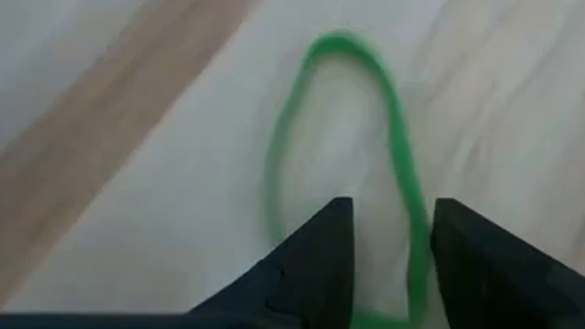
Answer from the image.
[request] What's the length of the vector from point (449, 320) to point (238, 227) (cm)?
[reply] Somewhere around 4.7cm.
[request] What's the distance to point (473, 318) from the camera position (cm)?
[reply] The depth is 8.1cm.
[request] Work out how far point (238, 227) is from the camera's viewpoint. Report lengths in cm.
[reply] 11.0cm from the camera.
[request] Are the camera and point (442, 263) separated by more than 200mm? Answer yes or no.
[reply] No
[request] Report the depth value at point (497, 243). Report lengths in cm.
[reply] Looks like 7.9cm.
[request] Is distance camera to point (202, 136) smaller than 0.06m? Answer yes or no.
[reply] No
